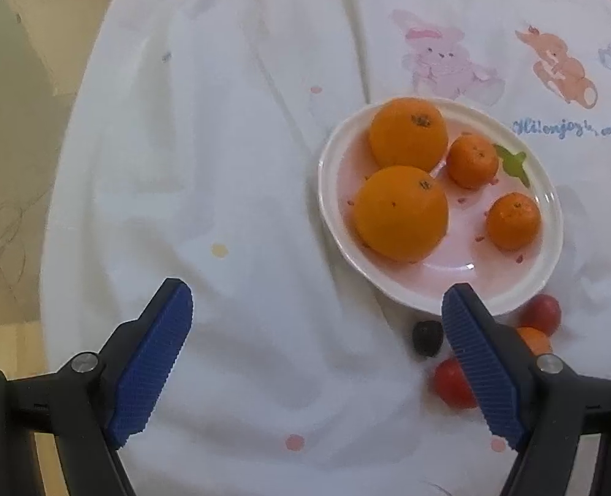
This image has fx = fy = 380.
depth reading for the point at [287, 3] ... 0.357 metres
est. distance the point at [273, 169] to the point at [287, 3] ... 0.231 metres
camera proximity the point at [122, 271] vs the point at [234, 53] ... The point at [122, 271]
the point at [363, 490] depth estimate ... 0.184 metres
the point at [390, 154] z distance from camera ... 0.265 metres
